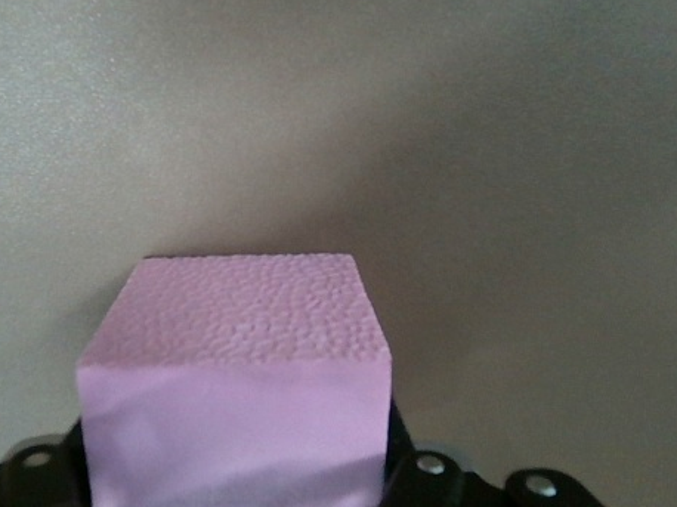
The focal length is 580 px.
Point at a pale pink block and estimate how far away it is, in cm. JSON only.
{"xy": [235, 373], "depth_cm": 10.9}
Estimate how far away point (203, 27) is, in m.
0.144
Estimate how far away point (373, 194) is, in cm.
15.9
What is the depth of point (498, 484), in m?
0.190
